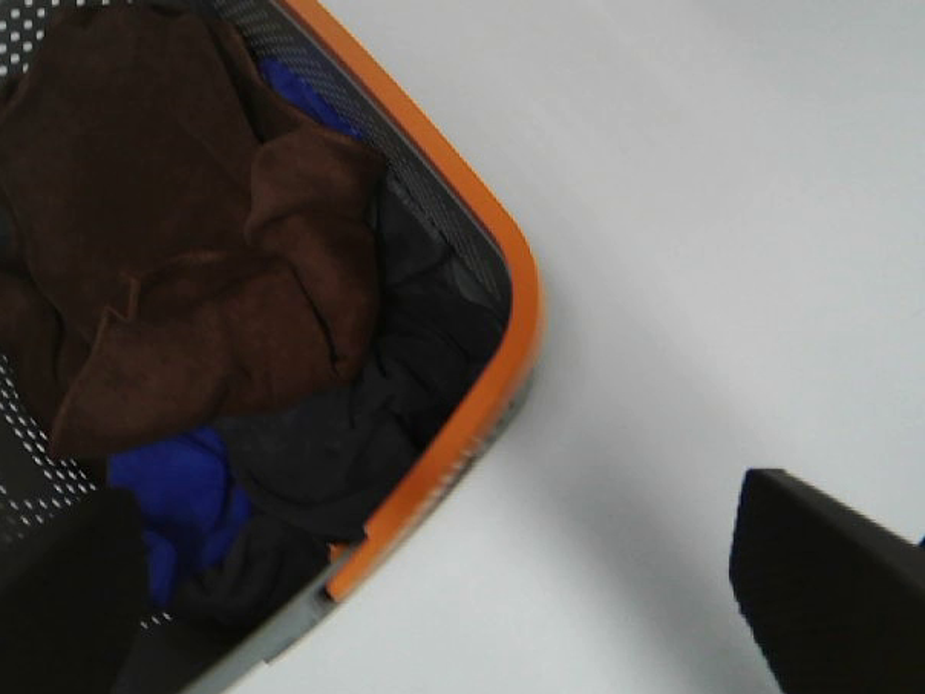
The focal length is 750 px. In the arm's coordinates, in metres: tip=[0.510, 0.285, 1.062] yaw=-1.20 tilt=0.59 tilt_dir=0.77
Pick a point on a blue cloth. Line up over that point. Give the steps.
Blue cloth: pixel (183, 491)
Where the gripper would land: (562, 488)
Gap right in the image: about -0.201 m
Gap up in the image: about -0.003 m
Image right, in the arm's axes = (cos(yaw), sin(yaw)) = (cos(-1.20), sin(-1.20)) = (0.362, -0.932)
Image up, in the arm's axes = (-sin(yaw), cos(yaw)) = (0.932, 0.362)
Move = gap right * image right + gap up * image up = -0.201 * (0.362, -0.932) + (-0.003) * (0.932, 0.362) = (-0.076, 0.186) m
Target = tip + move = (0.510, 0.285) + (-0.076, 0.186) = (0.434, 0.471) m
Distance to move = sqrt((-0.076)^2 + 0.186^2) = 0.201 m
Lined up already (within 0.02 m)? 0.201 >= 0.02, so no
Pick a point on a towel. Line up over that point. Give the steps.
Towel: pixel (176, 230)
Where the gripper would land: (562, 488)
Gap right in the image: about -0.216 m
Gap up in the image: about 0.146 m
Image right, in the arm's axes = (cos(yaw), sin(yaw)) = (cos(-1.20), sin(-1.20)) = (0.362, -0.932)
Image up, in the arm's axes = (-sin(yaw), cos(yaw)) = (0.932, 0.362)
Move = gap right * image right + gap up * image up = -0.216 * (0.362, -0.932) + 0.146 * (0.932, 0.362) = (0.058, 0.254) m
Target = tip + move = (0.510, 0.285) + (0.058, 0.254) = (0.568, 0.539) m
Distance to move = sqrt(0.058^2 + 0.254^2) = 0.261 m
Lined up already (within 0.02 m)? 0.261 >= 0.02, so no
